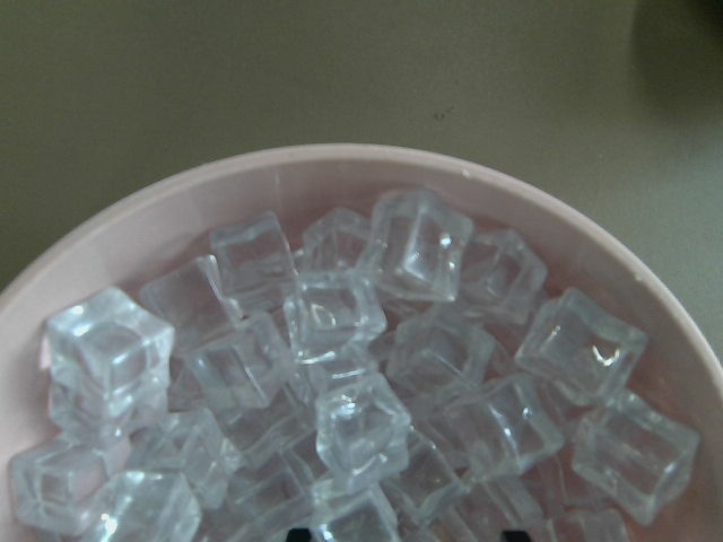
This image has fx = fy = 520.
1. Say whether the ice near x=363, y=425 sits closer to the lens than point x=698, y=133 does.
Yes
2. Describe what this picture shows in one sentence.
A round pink container filled with many clear, ice-like cubes sits on a plain greyish surface.
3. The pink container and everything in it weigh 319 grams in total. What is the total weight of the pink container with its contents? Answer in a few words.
319 grams
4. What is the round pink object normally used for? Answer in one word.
Holding
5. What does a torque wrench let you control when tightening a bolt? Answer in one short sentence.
It lets you control how much turning force is applied to the bolt.
